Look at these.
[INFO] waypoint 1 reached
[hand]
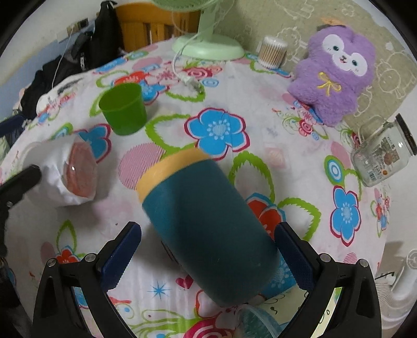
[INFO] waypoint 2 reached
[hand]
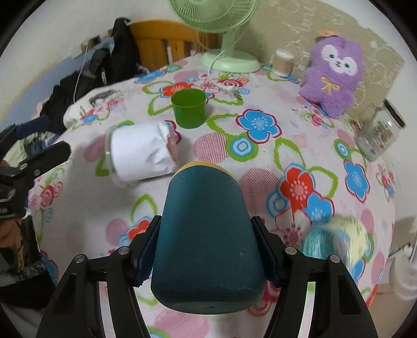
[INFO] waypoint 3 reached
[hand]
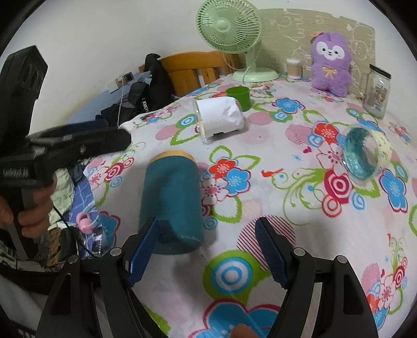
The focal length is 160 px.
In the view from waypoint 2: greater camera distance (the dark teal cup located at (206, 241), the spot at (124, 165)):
The spot at (124, 165)
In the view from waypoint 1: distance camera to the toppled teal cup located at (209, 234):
8.8 centimetres
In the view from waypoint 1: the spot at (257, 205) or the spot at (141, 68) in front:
The spot at (257, 205)
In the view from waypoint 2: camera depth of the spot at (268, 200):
18.9 centimetres
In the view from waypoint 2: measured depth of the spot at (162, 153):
15.8 centimetres
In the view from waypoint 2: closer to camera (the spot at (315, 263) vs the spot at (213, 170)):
The spot at (315, 263)
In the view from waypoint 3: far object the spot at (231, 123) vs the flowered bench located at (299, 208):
The spot at (231, 123)
